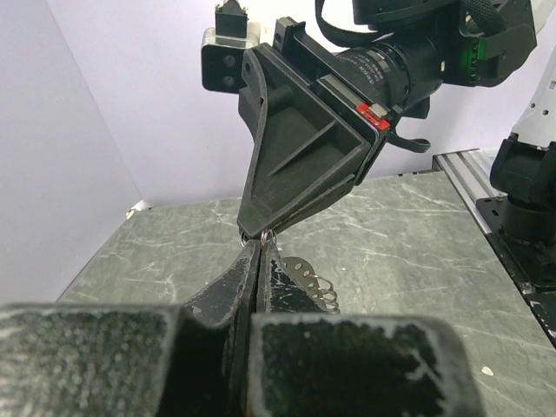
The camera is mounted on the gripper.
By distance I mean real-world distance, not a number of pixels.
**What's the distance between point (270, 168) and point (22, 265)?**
57.7cm.

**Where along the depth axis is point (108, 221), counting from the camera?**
76.6cm.

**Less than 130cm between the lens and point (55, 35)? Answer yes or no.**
Yes.

